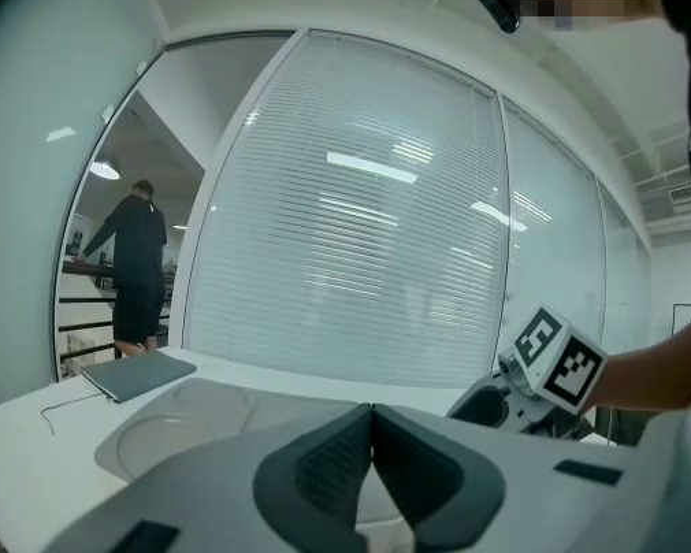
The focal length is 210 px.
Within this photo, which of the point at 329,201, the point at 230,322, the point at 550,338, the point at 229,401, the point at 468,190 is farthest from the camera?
the point at 468,190

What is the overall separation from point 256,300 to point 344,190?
1.404 ft

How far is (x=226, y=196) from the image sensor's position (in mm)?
607

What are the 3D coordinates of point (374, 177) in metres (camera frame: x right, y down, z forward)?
(0.090, -0.332, 0.659)

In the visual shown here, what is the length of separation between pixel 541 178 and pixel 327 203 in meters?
1.087

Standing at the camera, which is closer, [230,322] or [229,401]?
[229,401]

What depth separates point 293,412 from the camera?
0.732ft

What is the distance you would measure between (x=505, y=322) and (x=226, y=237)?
100.7 cm

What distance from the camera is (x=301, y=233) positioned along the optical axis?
0.618m

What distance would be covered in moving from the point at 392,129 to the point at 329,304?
677mm

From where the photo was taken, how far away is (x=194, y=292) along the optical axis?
1.863 feet

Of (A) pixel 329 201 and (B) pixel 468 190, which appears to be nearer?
(A) pixel 329 201

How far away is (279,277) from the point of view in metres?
0.599

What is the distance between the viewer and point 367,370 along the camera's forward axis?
593 mm

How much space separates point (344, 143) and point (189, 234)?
0.578m

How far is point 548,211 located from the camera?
2.409ft

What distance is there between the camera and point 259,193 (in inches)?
24.36

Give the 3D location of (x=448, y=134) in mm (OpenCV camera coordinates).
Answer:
(402, -597, 716)

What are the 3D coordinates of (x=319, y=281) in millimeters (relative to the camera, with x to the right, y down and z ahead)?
(-77, 14, 608)

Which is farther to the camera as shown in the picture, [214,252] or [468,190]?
[468,190]

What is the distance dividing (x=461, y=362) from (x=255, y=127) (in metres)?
1.104

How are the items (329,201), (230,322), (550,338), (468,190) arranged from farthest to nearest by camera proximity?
(468,190), (329,201), (230,322), (550,338)

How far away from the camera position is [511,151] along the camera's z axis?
0.722 m
